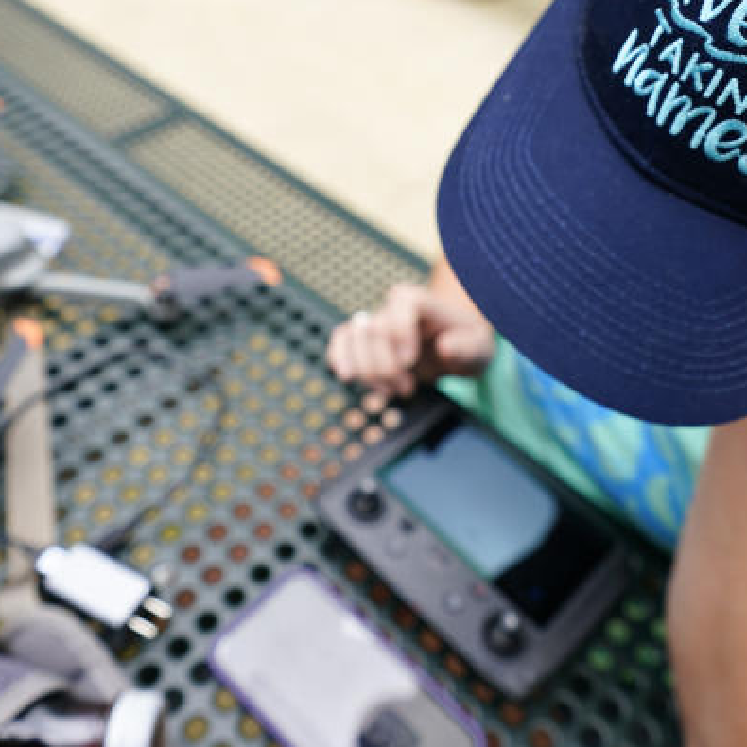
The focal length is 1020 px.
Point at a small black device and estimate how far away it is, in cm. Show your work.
Pixel: (479, 543)
Endpoints: (369, 449), (589, 634)
Apparent size = √((589 − 369)² + (634 − 449)²) = 287 px
Real size ≈ 15.0 cm
Depth = focal length × real size ÷ apparent size = 1020 × 15.0 ÷ 287 = 53.3 cm
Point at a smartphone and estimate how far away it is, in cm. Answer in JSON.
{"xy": [348, 710], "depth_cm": 47.3}
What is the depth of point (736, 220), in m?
0.413
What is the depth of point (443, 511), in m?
0.546
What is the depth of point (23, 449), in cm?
55.8
